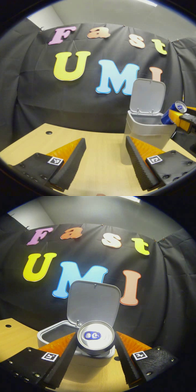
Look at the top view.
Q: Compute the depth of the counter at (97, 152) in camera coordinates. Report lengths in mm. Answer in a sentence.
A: The distance between the lens and the counter at (97, 152) is 450mm.
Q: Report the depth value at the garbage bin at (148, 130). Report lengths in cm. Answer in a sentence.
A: From the viewpoint of this photo, the garbage bin at (148, 130) is 26.1cm away.
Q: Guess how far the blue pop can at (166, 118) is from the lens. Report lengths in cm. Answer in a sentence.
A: The blue pop can at (166, 118) lies at roughly 26.5cm from the camera.
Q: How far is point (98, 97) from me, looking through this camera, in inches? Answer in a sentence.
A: The camera is separated from point (98, 97) by 27.8in.
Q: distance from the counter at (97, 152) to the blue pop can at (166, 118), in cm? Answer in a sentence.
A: A straight line from the counter at (97, 152) to the blue pop can at (166, 118) would be 45.5cm long.
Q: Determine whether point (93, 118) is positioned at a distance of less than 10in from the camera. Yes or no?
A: No
